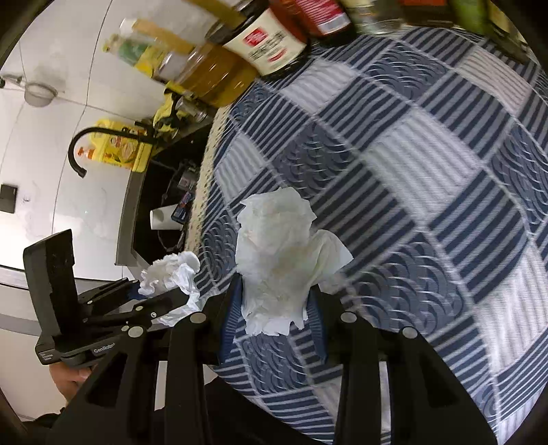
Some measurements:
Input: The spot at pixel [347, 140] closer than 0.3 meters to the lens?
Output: Yes
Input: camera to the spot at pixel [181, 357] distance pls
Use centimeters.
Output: 5.4
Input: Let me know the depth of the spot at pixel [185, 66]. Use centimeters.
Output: 21.5
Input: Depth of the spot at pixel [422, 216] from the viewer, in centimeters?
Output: 12.1
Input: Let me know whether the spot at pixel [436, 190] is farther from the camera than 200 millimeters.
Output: No
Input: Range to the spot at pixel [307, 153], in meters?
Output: 0.194
